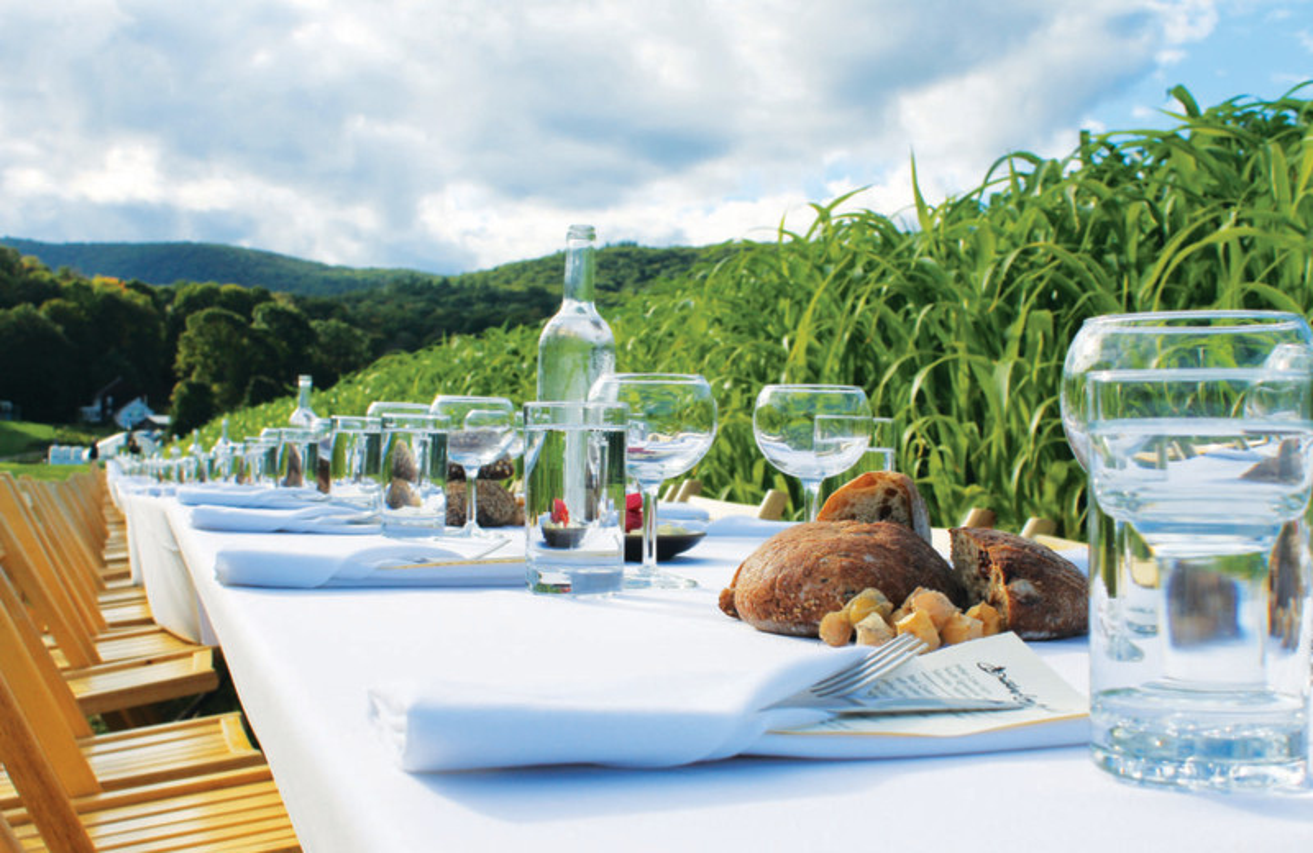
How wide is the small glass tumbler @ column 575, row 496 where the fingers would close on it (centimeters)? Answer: 6.7
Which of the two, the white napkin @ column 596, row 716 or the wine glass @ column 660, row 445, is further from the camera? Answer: wine glass
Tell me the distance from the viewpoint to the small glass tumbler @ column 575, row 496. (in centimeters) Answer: 107.4
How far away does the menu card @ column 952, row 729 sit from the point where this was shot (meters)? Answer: 0.676
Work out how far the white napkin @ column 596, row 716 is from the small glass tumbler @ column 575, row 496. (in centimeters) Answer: 44.0
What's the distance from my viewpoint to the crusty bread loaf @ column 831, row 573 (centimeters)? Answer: 88.2
